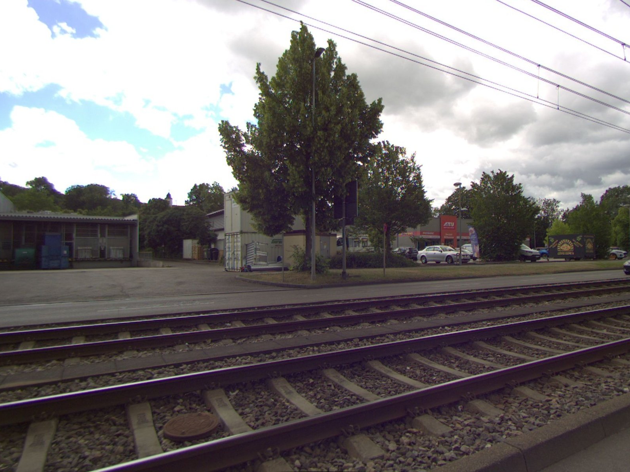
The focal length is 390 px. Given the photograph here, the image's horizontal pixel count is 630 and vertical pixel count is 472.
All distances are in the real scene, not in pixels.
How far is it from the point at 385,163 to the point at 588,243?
86.6 feet

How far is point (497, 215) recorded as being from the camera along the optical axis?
34.3 metres

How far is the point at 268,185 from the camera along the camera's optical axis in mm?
17590

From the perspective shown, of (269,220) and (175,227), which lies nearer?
(269,220)

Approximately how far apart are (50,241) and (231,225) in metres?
31.5

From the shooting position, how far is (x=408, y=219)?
26586 mm

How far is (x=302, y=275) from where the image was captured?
722 inches

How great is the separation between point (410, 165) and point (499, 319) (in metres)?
22.3

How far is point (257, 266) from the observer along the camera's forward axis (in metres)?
25.2

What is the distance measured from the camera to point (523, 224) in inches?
1354

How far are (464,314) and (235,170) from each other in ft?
42.7

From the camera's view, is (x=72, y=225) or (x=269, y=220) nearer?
(x=269, y=220)

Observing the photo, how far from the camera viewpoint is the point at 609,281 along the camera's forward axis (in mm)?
14765

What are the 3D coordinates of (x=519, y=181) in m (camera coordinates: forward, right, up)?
(32.96, 17.65, 4.55)

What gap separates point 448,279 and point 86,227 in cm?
5218

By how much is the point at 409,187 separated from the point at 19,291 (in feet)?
73.7

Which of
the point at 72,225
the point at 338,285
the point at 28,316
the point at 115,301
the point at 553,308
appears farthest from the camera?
the point at 72,225

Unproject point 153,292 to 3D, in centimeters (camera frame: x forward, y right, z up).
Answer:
(1443, -592, -200)

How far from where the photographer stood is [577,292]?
11180 mm

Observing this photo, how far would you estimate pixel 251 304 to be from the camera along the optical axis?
33.3 ft

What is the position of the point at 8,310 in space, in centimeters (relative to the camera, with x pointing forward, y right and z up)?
(1023, -792, -186)

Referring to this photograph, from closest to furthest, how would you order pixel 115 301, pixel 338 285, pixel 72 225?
pixel 115 301
pixel 338 285
pixel 72 225

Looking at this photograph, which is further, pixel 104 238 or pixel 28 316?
pixel 104 238
